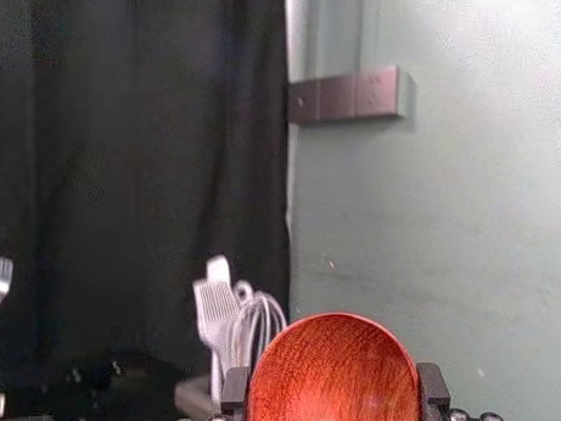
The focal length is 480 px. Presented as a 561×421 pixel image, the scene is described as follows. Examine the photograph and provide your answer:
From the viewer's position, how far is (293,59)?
3.392ft

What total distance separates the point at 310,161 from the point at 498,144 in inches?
15.20

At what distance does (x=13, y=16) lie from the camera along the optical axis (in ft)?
2.50

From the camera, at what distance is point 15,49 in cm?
76.8

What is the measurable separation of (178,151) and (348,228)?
0.36 meters

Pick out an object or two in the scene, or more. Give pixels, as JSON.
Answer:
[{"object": "spoon bowl", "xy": [334, 394]}]

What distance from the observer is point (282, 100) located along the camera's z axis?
0.98m

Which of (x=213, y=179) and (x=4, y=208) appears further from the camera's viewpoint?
(x=213, y=179)

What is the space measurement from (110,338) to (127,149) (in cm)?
35.3

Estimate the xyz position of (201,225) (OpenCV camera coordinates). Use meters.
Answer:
(-0.157, 0.030, 0.967)

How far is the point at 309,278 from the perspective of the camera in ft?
3.31

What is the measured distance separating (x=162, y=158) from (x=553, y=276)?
69.4 cm

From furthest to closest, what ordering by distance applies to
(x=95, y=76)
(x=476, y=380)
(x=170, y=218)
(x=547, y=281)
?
(x=170, y=218) → (x=95, y=76) → (x=476, y=380) → (x=547, y=281)

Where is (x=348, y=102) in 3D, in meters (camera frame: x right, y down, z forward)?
(0.126, -0.198, 0.876)

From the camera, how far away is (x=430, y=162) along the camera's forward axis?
0.82 meters

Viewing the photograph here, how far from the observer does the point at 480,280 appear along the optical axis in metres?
0.76

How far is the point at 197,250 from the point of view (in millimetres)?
968

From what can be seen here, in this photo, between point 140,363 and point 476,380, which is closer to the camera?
point 476,380
